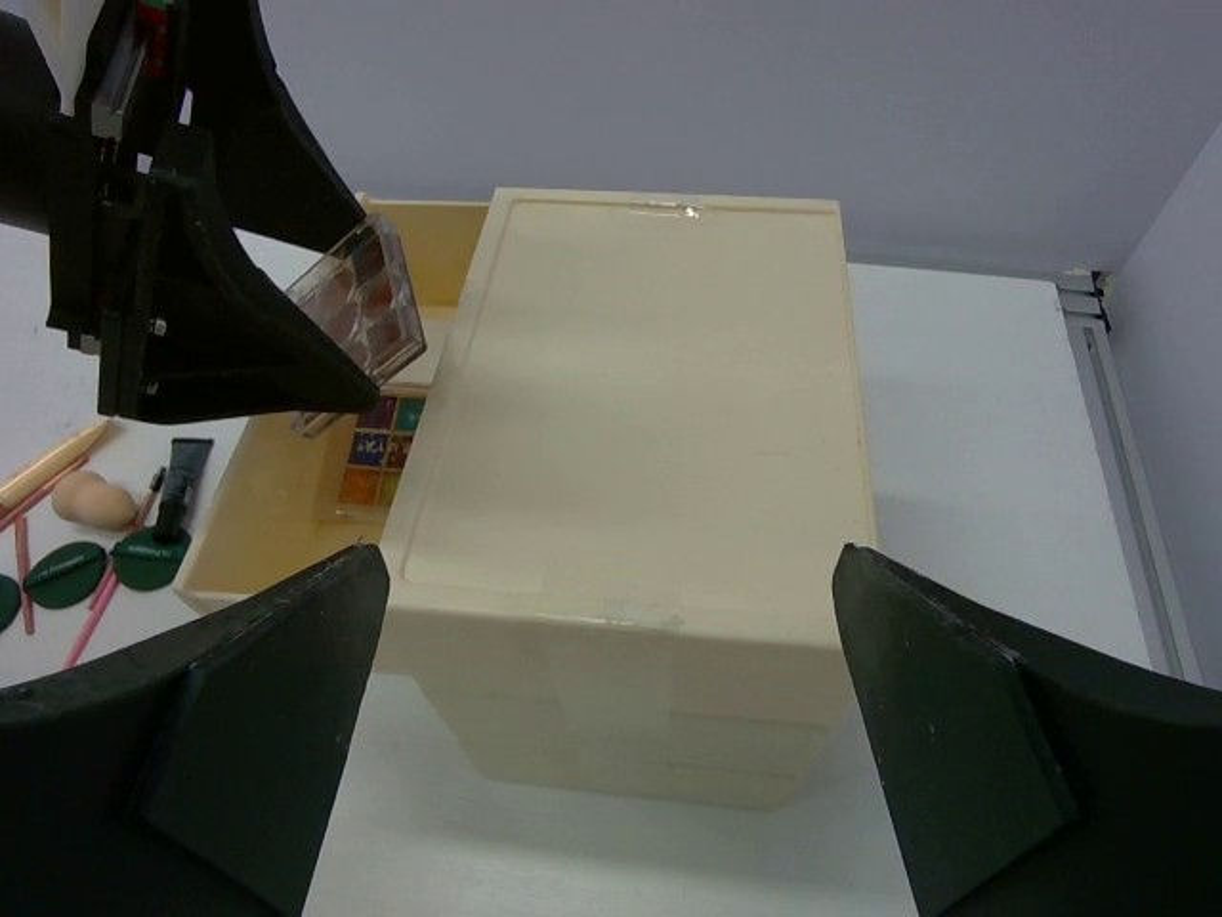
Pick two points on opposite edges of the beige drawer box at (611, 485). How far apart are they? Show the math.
True size ≈ 23.5 cm
Edges: (238, 446), (871, 513)
Size in the image = √((871 − 238)² + (513 − 446)²) = 637 px
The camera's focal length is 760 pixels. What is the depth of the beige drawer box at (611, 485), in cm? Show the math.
Distance = focal length × true size ÷ size in the image = 760 × 23.5 ÷ 637 = 28.0 cm
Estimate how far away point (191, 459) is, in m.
0.569
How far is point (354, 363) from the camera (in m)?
0.257
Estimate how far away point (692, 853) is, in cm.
41.2
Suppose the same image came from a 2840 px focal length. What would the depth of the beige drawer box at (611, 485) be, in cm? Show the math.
Distance = focal length × true size ÷ size in the image = 2840 × 23.5 ÷ 637 = 104.8 cm
